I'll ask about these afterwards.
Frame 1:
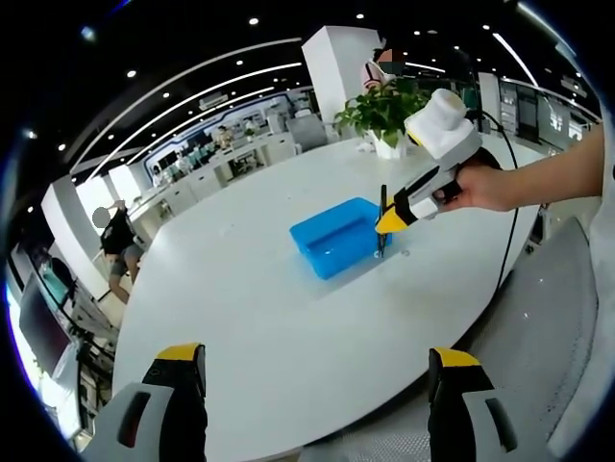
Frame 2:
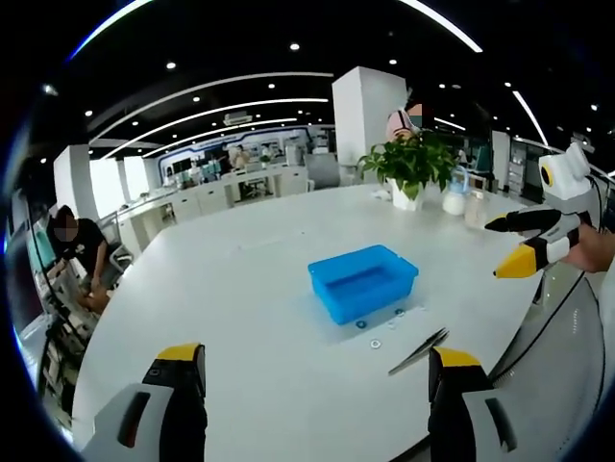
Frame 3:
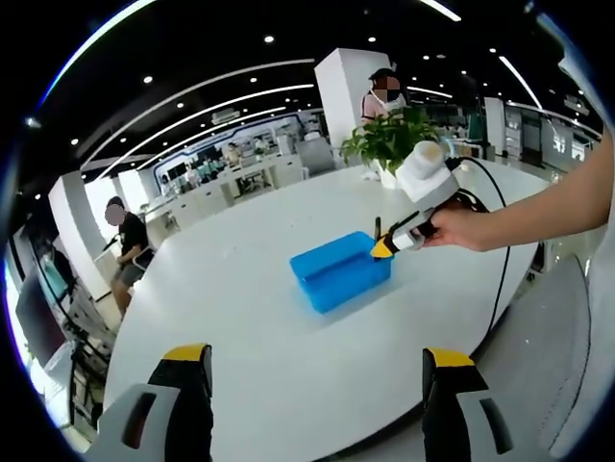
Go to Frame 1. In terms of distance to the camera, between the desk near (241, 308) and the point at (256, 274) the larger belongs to the point at (256, 274).
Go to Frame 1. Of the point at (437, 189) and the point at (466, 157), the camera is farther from the point at (437, 189).
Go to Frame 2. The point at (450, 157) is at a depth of 614 mm.
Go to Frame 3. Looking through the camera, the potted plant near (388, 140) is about 600 mm away.
